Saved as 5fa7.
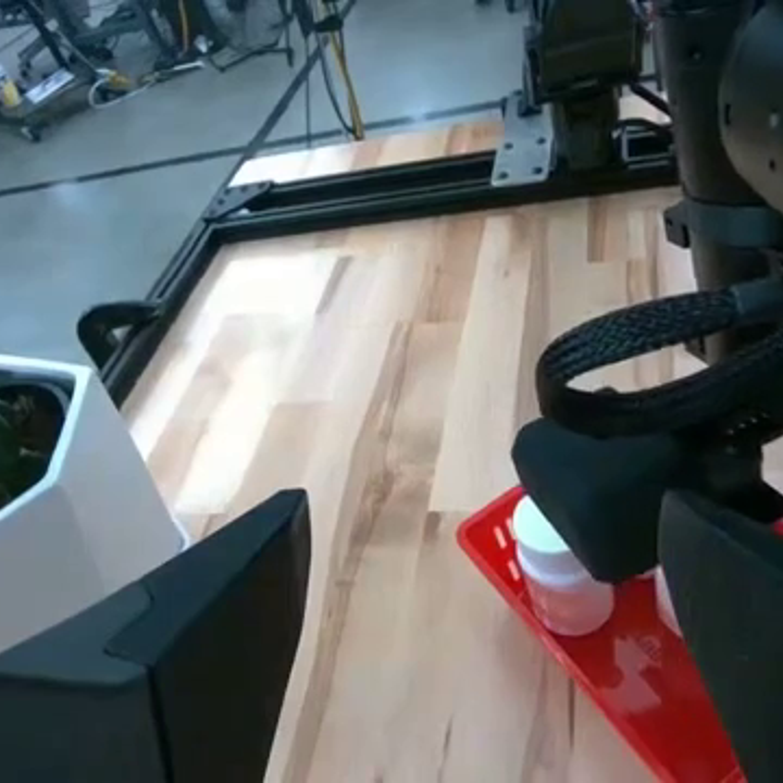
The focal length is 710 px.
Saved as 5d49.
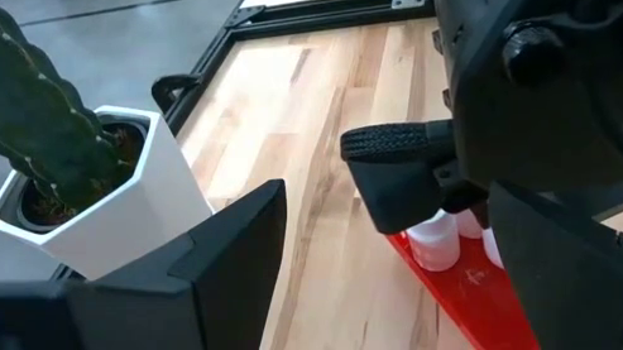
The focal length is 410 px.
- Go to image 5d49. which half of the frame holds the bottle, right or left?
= right
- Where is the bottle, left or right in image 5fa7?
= right
